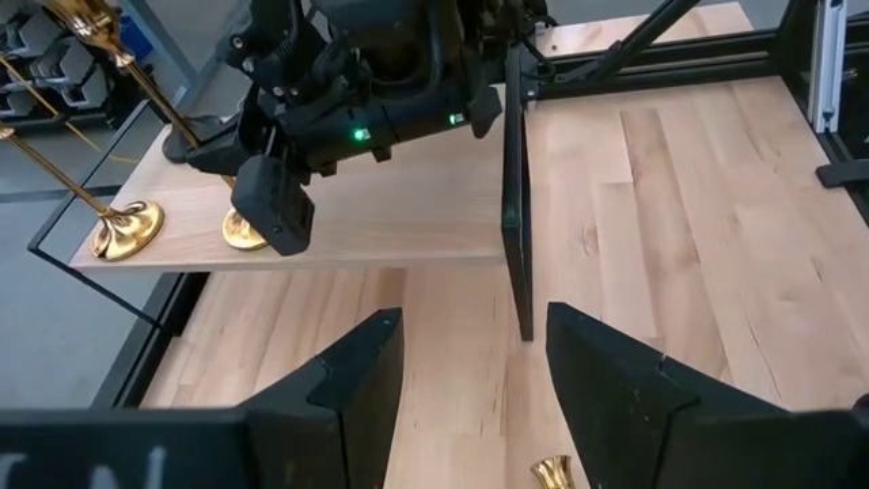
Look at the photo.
The separation between the fingertips and the gold stem at (x=56, y=171) measures 16.1 in.
